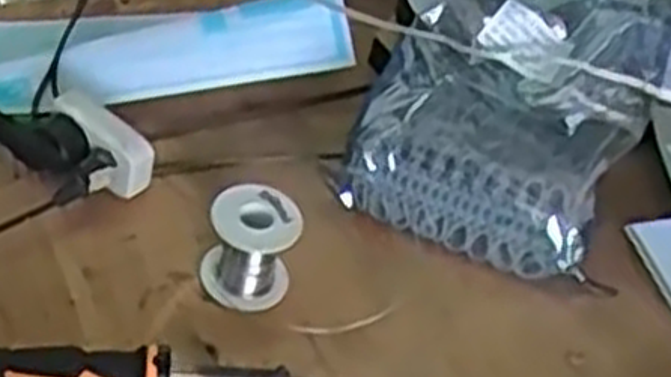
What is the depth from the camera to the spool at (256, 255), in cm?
67.6
